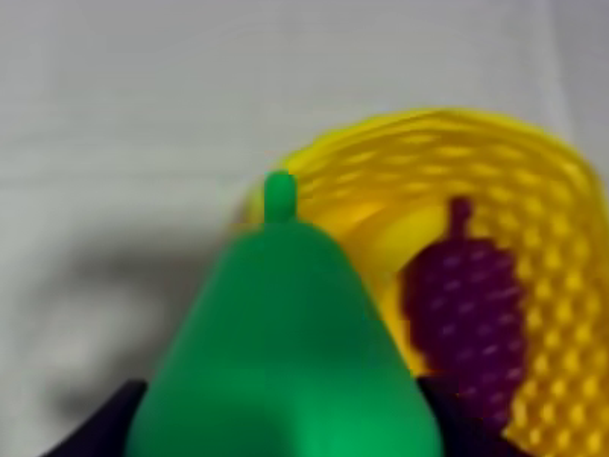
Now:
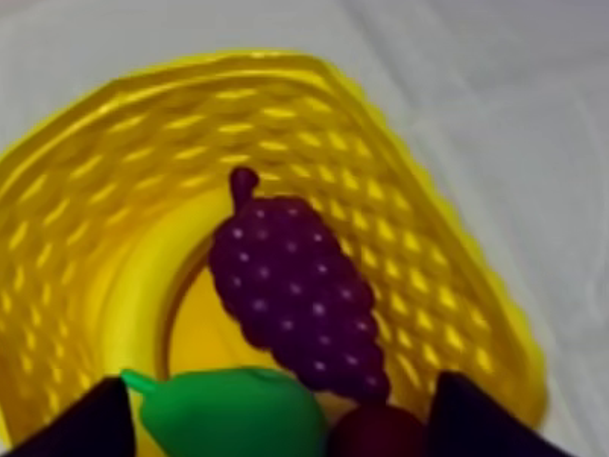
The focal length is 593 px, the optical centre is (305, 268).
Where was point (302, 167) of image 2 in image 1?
[512, 219]
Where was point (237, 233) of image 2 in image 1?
[449, 261]
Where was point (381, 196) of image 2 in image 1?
[579, 287]
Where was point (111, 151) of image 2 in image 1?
[387, 150]
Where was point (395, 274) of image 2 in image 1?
[553, 344]
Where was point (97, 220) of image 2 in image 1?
[332, 195]
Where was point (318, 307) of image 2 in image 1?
[493, 349]
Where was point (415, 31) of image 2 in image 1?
[606, 105]
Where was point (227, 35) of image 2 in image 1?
[457, 31]
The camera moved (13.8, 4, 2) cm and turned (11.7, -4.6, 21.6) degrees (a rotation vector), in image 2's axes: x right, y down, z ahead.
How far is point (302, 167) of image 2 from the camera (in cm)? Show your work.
Same point in image 1: (512, 219)
Lens distortion: too large to triangulate
Depth by eye ≈ 29.5 cm
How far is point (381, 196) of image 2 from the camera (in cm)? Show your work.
Same point in image 1: (579, 287)
Lens distortion: too large to triangulate
Depth by eye ≈ 25.7 cm
